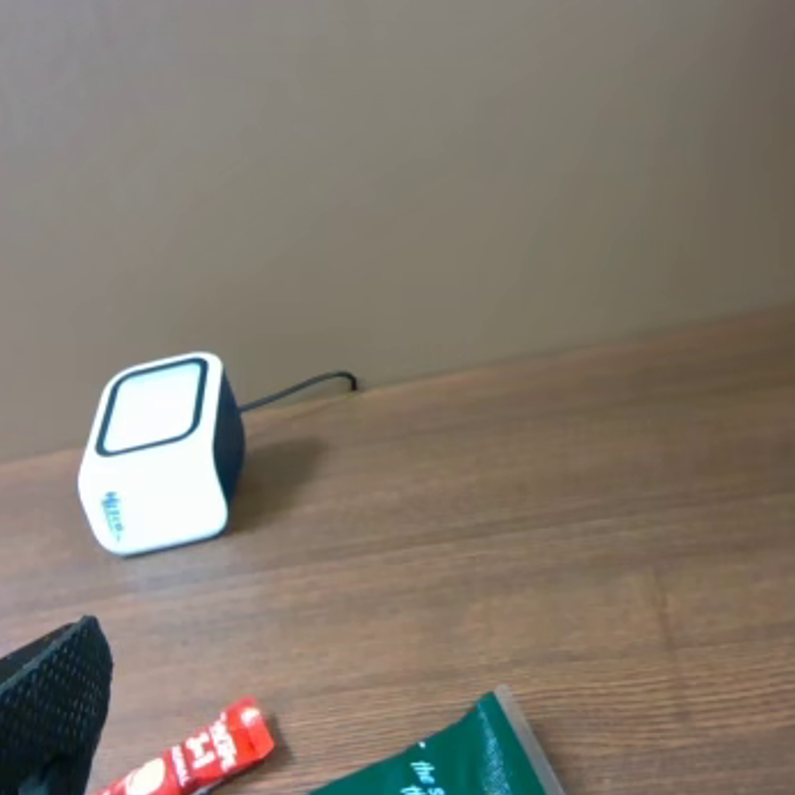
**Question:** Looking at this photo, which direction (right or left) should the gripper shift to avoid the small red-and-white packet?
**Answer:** right

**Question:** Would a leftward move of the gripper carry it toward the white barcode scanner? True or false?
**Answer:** true

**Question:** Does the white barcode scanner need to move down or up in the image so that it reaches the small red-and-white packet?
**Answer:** down

